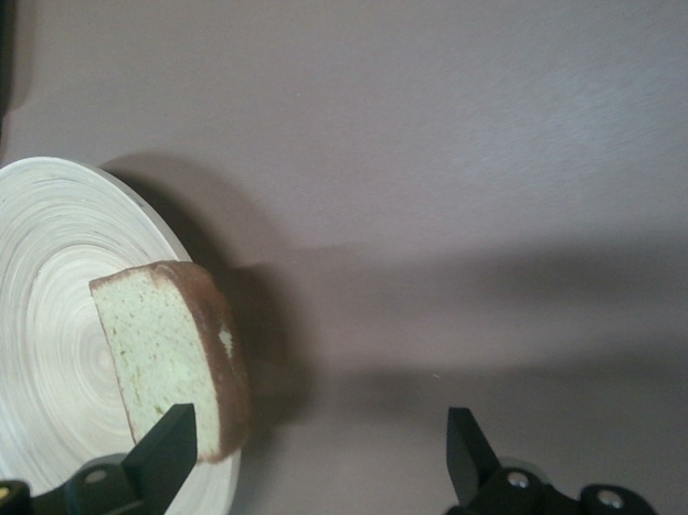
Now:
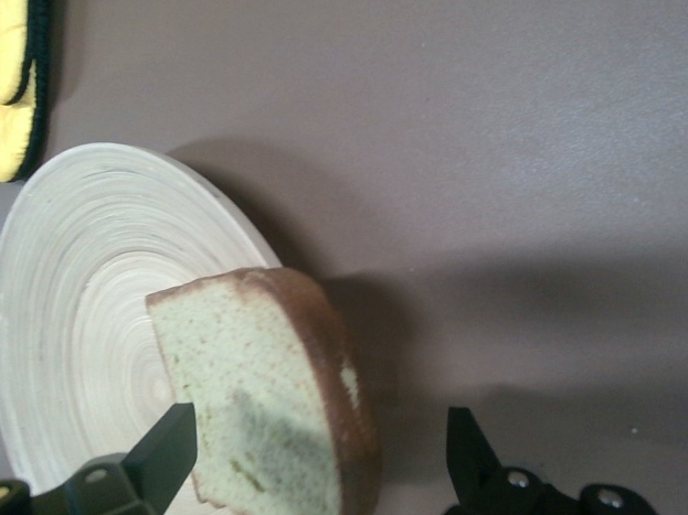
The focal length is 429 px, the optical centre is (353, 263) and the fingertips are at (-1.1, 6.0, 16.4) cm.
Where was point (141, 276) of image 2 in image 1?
[86, 265]
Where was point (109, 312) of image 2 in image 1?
[60, 295]
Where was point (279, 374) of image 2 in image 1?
[180, 336]
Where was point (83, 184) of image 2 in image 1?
[34, 188]
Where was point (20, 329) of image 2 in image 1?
out of view
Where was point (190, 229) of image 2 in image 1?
[124, 228]
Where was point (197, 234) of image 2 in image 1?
[129, 232]
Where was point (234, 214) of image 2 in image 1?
[154, 219]
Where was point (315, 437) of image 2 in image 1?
[202, 378]
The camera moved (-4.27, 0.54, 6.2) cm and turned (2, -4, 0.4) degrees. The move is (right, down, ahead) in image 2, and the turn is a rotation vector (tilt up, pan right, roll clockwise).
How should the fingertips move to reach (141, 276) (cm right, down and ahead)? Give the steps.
Match in image 1: (86, 265)
Lens distortion: small, but the parallax is too slight for a reliable depth
Estimated depth: about 25.8 cm
Right of the camera: about -12.9 cm
Down from the camera: about 0.8 cm
From the fingertips = (right, down, depth) - fingertips = (-12.9, 0.8, 25.8) - (-1.1, 6.0, 16.4) = (-11.8, -5.2, 9.4) cm
Between the fingers? no
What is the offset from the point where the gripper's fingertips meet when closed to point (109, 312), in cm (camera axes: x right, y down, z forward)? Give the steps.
Match in image 1: (60, 295)
Lens distortion: small
Corrected for the turn = (60, 295) rotated by (-2, 4, -0.4) degrees = (101, 310)
Parallax in x = 101 - 109 = -8 px, too small to triangulate
Estimated depth: about 27.8 cm
Right of the camera: about -16.0 cm
Down from the camera: about 3.3 cm
From the fingertips = (right, down, depth) - fingertips = (-16.0, 3.3, 27.8) - (-1.1, 6.0, 16.4) = (-14.9, -2.7, 11.4) cm
Between the fingers? no
